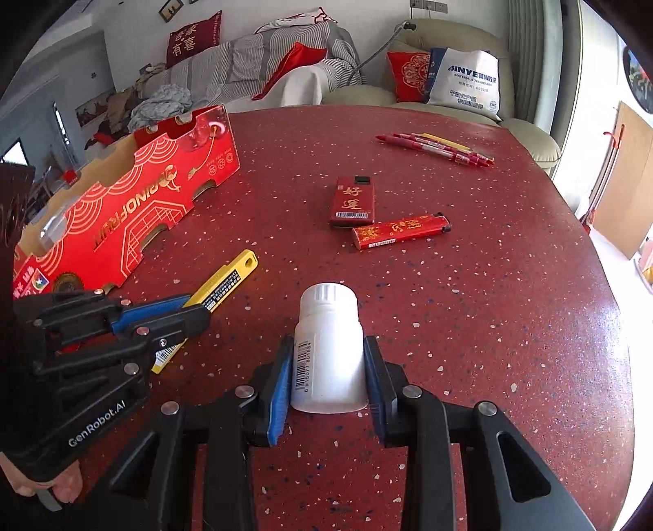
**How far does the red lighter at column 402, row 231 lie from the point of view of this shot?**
17.1 centimetres

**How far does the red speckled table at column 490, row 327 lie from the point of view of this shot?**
12.7 centimetres

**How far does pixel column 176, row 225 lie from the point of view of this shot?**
21.6 centimetres

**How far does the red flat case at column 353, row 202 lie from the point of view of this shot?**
19.3 centimetres

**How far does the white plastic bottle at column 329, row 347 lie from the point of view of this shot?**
9.6 centimetres

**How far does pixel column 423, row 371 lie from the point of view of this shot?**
11.7 centimetres

